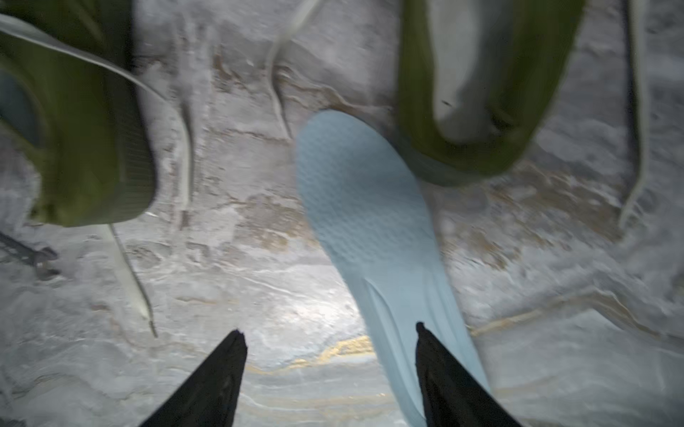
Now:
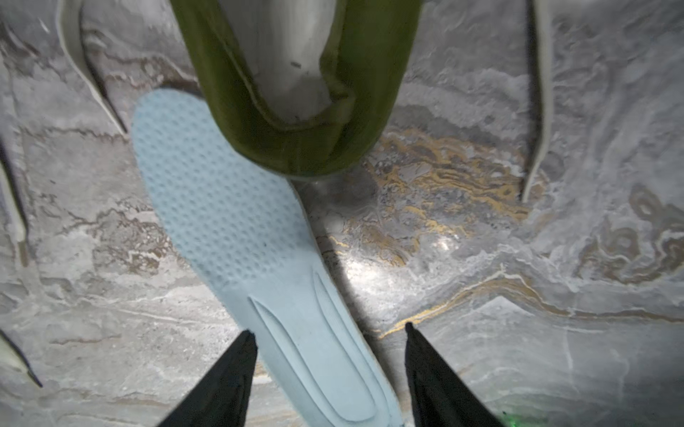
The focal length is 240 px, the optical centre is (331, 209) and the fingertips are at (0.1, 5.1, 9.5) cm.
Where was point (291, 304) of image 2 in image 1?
[400, 290]
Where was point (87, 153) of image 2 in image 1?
[254, 150]
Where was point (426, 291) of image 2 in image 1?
[522, 296]
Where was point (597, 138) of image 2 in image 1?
out of view
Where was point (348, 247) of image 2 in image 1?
[455, 248]
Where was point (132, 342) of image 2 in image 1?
[246, 308]
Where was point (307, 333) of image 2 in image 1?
[410, 318]
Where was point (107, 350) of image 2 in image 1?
[222, 312]
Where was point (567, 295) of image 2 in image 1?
[659, 317]
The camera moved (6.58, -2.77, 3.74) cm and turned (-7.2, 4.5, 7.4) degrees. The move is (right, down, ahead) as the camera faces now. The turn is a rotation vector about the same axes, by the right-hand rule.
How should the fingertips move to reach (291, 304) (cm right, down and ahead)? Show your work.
In image 1: (400, 290)
Lens distortion: small
Corrected for the turn = (400, 290) rotated by (7.2, -4.5, -7.4) degrees = (386, 249)
Shift in x = 386 - 291 = 95 px
Pixels from centre = 386 - 331 = 55 px
Depth = (focal length × move right - pixels from centre × move ahead) / shift = (240 × 6.58 - 55 × 3.74) / 95 = (1579.2 - 205.7) / 95 = 1373.5 / 95 = 14.5 cm
Right of the camera ≈ -2.4 cm
Down from the camera ≈ 5.3 cm
From the fingertips = (right, down, depth) - fingertips = (-2.4, 5.3, 14.5) - (0.1, 5.1, 9.5) = (-2.5, 0.2, 5.0) cm
Would the fingertips close on that exact spot? no
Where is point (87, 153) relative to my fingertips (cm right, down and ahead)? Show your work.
In image 1: (254, 150)
Lens distortion: small
Corrected for the turn = (254, 150) rotated by (7.2, -4.5, -7.4) degrees = (220, 127)
Shift in x = 220 - 87 = 133 px
Pixels from centre = 220 - 331 = -111 px
Depth = (focal length × move right - pixels from centre × move ahead) / shift = (240 × 6.58 - (-111) × 3.74) / 133 = (1579.2 - (-415.14)) / 133 = 1994.34 / 133 = 15.0 cm
Right of the camera ≈ -15.3 cm
Down from the camera ≈ -3.2 cm
From the fingertips = (right, down, depth) - fingertips = (-15.3, -3.2, 15.0) - (0.1, 5.1, 9.5) = (-15.4, -8.3, 5.5) cm
Would the fingertips close on that exact spot? no
